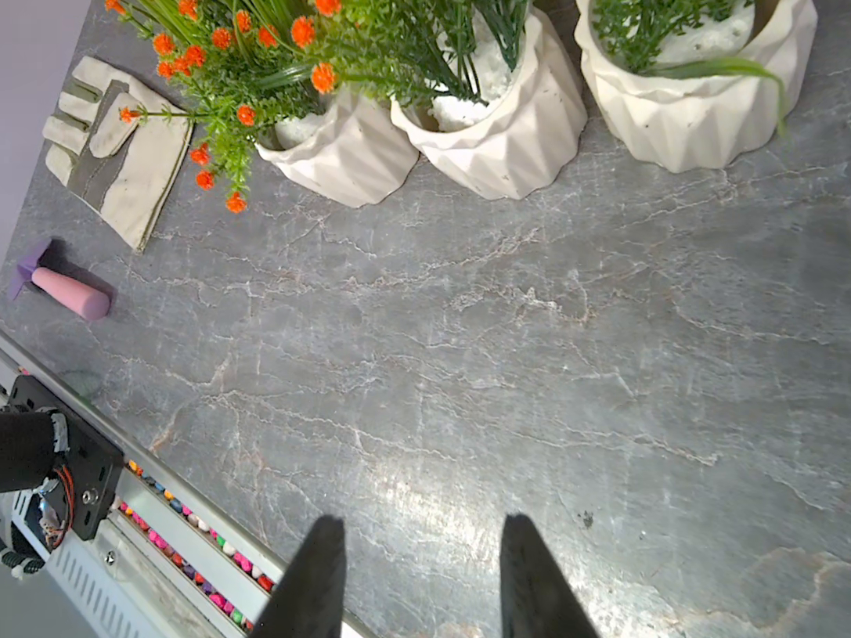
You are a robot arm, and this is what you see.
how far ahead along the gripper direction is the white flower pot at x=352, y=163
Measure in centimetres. around 23.5 centimetres
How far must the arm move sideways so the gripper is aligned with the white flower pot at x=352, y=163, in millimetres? 40 millimetres to the left
